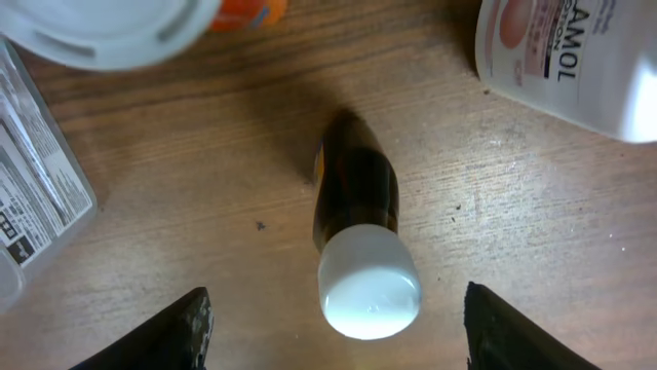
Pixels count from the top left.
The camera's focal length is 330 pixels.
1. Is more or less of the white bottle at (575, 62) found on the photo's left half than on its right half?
Less.
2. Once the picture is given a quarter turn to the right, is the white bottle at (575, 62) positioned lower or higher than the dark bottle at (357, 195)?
Lower.
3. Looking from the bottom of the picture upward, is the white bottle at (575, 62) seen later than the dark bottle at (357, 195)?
Yes.
